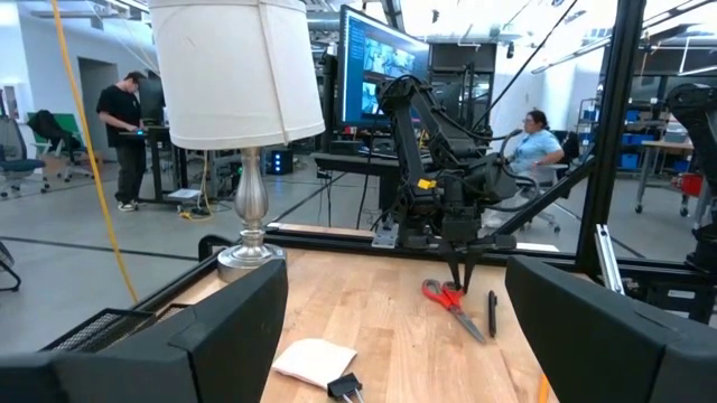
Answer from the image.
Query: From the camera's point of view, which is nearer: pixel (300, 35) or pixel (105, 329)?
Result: Pixel (105, 329).
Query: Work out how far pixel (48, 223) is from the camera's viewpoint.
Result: About 3.560 metres.
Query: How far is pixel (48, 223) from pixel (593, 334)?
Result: About 4.702 metres.
